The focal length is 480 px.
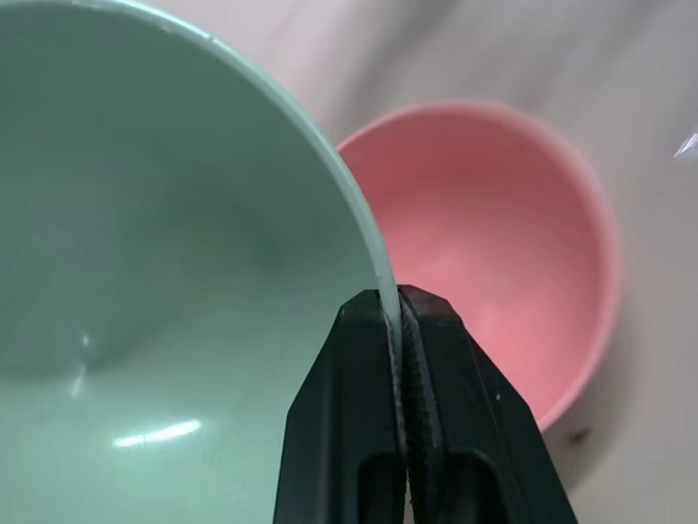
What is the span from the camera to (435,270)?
0.216 metres

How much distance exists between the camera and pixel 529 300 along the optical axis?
0.193 m

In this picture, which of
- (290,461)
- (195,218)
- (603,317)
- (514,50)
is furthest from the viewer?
(514,50)

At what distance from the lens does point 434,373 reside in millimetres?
67

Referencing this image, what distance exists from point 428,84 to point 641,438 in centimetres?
18.9

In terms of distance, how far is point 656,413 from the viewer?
0.173 metres

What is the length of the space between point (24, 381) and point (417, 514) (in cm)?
12.6

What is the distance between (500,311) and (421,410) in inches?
5.64

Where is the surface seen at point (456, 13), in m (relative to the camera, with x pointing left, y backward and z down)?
(-0.057, -0.255, -0.133)

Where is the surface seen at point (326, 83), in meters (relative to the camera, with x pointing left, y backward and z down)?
(0.014, -0.292, -0.109)

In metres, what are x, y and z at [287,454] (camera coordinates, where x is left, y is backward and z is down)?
(0.008, -0.061, 0.024)

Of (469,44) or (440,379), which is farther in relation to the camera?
(469,44)

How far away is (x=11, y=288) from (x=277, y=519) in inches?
4.51

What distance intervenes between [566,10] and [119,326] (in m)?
0.236

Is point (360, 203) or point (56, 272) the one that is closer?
point (360, 203)

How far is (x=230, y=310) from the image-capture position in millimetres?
129

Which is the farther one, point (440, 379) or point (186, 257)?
point (186, 257)

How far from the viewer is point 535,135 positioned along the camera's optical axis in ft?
0.607

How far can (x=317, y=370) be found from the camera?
6.8cm

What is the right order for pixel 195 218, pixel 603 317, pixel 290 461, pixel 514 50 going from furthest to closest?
1. pixel 514 50
2. pixel 603 317
3. pixel 195 218
4. pixel 290 461

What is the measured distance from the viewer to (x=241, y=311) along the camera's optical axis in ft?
0.420

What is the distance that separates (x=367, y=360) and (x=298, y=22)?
0.993 feet

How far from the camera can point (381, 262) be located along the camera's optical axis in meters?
0.080
